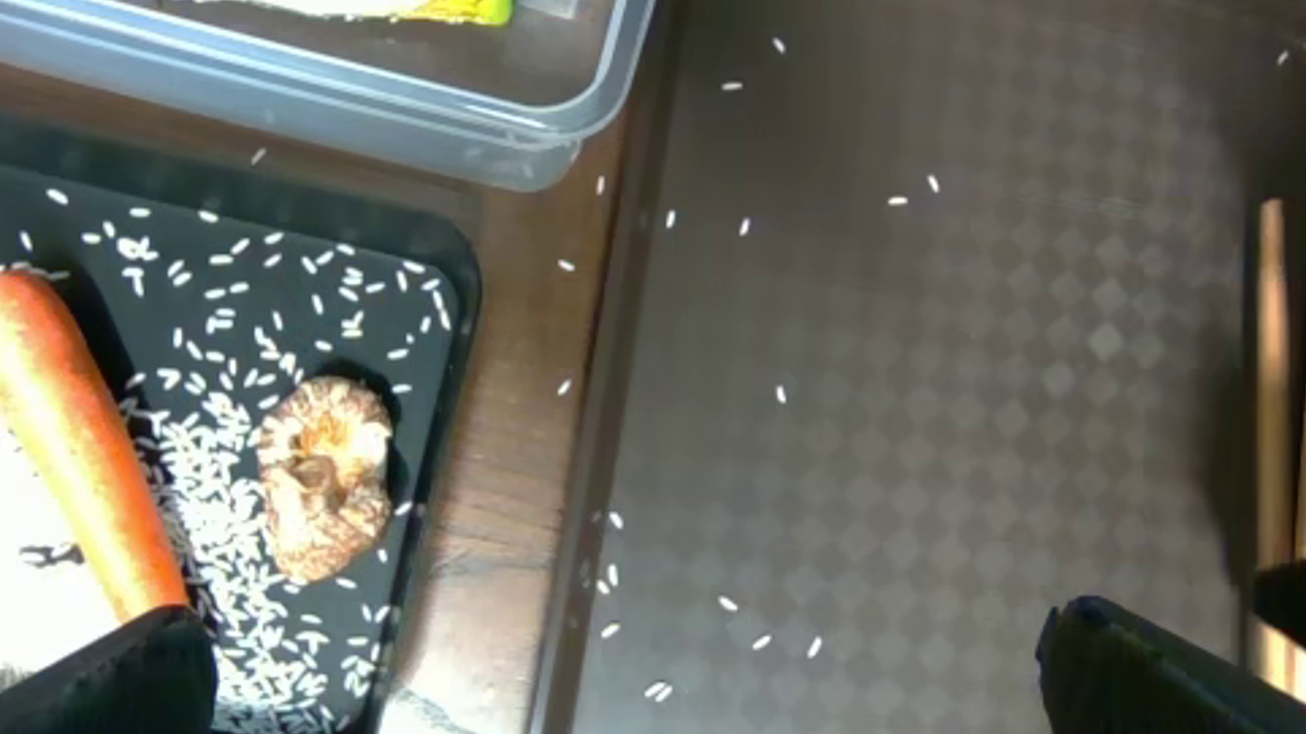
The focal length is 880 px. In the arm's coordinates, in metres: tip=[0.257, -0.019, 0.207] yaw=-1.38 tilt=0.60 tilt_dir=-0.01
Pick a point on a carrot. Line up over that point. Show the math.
Carrot: pixel (23, 339)
Where the gripper would land: (541, 512)
Error right in the image ~ -0.160 m
Error up in the image ~ 0.052 m
Image right, in the arm's axes = (cos(yaw), sin(yaw)) = (cos(-1.38), sin(-1.38)) = (0.190, -0.982)
Image up, in the arm's axes = (-sin(yaw), cos(yaw)) = (0.982, 0.190)
Move = error right * image right + error up * image up = -0.160 * (0.190, -0.982) + 0.052 * (0.982, 0.190) = (0.021, 0.167) m
Goal = tip + move = (0.257, -0.019) + (0.021, 0.167) = (0.278, 0.148) m
Distance to move = sqrt(0.021**2 + 0.167**2) = 0.168 m
Lined up already (within 0.02 m)? 0.168 >= 0.02, so no
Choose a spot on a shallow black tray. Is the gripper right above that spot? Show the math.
Shallow black tray: pixel (998, 96)
Where the gripper would land: (541, 512)
Error right in the image ~ 0.173 m
Error up in the image ~ 0.160 m
Image right, in the arm's axes = (cos(yaw), sin(yaw)) = (cos(-1.38), sin(-1.38)) = (0.190, -0.982)
Image up, in the arm's axes = (-sin(yaw), cos(yaw)) = (0.982, 0.190)
Move = error right * image right + error up * image up = 0.173 * (0.190, -0.982) + 0.160 * (0.982, 0.190) = (0.190, -0.139) m
Goal = tip + move = (0.257, -0.019) + (0.190, -0.139) = (0.447, -0.158) m
Distance to move = sqrt(0.190**2 + (-0.139)**2) = 0.235 m
Lined up (within 0.02 m)? 0.235 >= 0.02, so no
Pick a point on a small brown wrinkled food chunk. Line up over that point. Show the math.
Small brown wrinkled food chunk: pixel (326, 429)
Where the gripper would land: (541, 512)
Error right in the image ~ -0.070 m
Error up in the image ~ 0.027 m
Image right, in the arm's axes = (cos(yaw), sin(yaw)) = (cos(-1.38), sin(-1.38)) = (0.190, -0.982)
Image up, in the arm's axes = (-sin(yaw), cos(yaw)) = (0.982, 0.190)
Move = error right * image right + error up * image up = -0.070 * (0.190, -0.982) + 0.027 * (0.982, 0.190) = (0.013, 0.074) m
Goal = tip + move = (0.257, -0.019) + (0.013, 0.074) = (0.270, 0.055) m
Distance to move = sqrt(0.013**2 + 0.074**2) = 0.075 m
Lined up already (within 0.02 m)? 0.075 >= 0.02, so no
